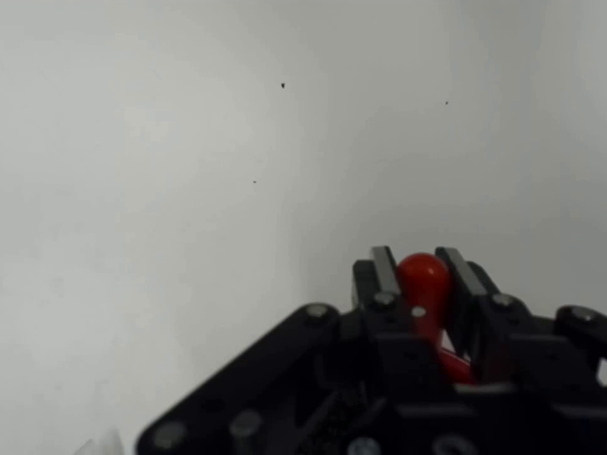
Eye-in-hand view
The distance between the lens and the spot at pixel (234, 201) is 29.4cm.
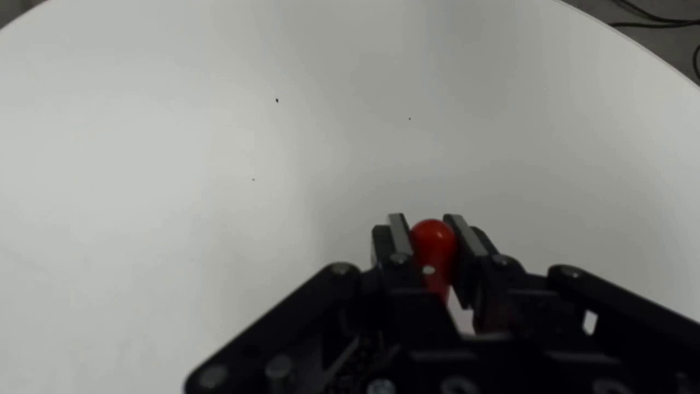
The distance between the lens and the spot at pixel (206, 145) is 30.5cm.
